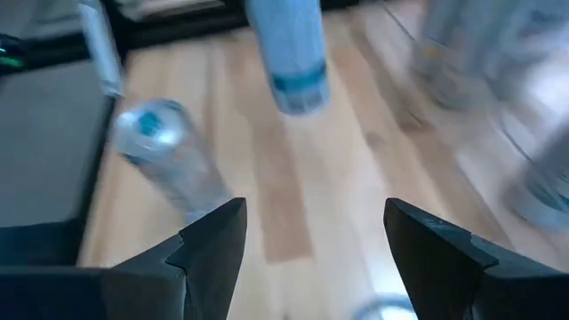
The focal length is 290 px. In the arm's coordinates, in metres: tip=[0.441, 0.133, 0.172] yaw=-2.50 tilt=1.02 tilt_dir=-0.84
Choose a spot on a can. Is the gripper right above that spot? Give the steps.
Can: pixel (156, 139)
Spot straight below the gripper: (330, 307)
Offset right in the picture ≈ -0.103 m
Offset up in the picture ≈ 0.077 m
Picture right, in the arm's axes = (cos(yaw), sin(yaw)) = (cos(-2.50), sin(-2.50)) = (-0.801, -0.598)
Picture up, in the arm's axes = (-sin(yaw), cos(yaw)) = (0.598, -0.801)
Move = offset right · picture right + offset up · picture up = -0.103 · (-0.801, -0.598) + 0.077 · (0.598, -0.801) = (0.129, 0.000) m
Target = tip + move = (0.441, 0.133) + (0.129, 0.000) = (0.570, 0.133) m
Length of the move = √(0.129² + 0.000²) = 0.129 m
Lined up (within 0.02 m)? 0.129 ≥ 0.02, so no
